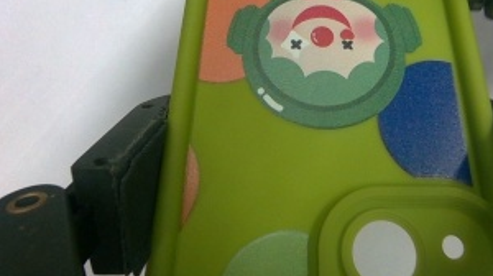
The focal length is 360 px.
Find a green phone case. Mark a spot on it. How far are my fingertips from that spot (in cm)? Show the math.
Where the fingertips would meet: pixel (319, 115), depth ≈ 11.4 cm
Green phone case: pixel (334, 189), depth ≈ 7.0 cm
Ahead = object depth − fingertip depth = 7.0 − 11.4 = -4.4 cm
Right of the fingertips ≈ -0.1 cm
Down from the fingertips ≈ 1.2 cm
Straight-line distance = √(ahead² + right² + down²) = √((-4.4)² + (-0.1)² + 1.2²) = 4.6 cm
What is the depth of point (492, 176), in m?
0.07
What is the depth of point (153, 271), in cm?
6.7
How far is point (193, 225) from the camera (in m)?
0.07
